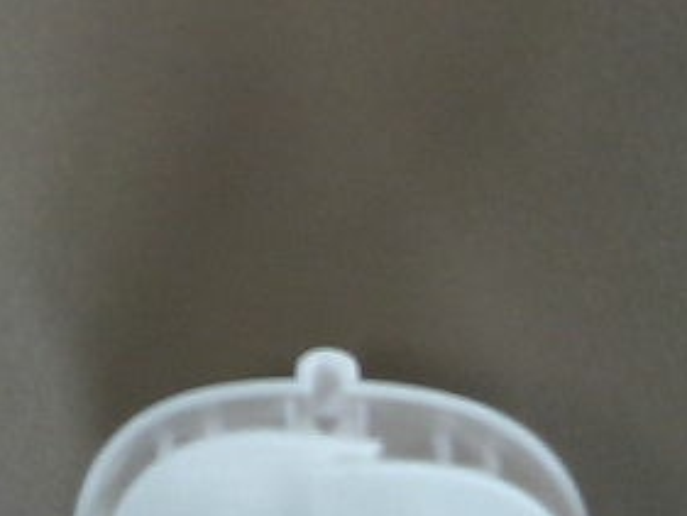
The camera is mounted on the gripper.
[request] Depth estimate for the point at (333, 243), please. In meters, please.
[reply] 0.127 m
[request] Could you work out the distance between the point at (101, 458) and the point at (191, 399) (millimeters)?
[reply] 15 mm
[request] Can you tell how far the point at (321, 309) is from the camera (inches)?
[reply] 5.2 in
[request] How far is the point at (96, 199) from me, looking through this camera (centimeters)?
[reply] 12.1 cm
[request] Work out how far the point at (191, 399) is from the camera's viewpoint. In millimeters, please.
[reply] 137 mm
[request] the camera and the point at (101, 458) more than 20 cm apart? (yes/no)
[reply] no
